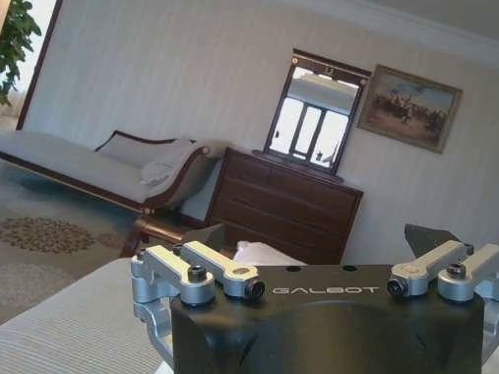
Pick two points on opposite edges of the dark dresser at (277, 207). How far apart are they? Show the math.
Physical span ≈ 111.5 cm
Edge pixels: (216, 189), (349, 230)
Span in the image = sqrt((349 - 216)^2 + (230 - 189)^2) = 139 px
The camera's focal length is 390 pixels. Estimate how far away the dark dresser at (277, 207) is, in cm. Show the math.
Distance = focal length * physical span / span in the image = 390 * 111.5 / 139 = 312.8 cm
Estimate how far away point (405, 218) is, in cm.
345.4
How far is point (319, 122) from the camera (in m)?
3.514
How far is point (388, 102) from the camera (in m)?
3.489
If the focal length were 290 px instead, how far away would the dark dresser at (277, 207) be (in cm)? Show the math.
Distance = focal length * physical span / span in the image = 290 * 111.5 / 139 = 232.6 cm
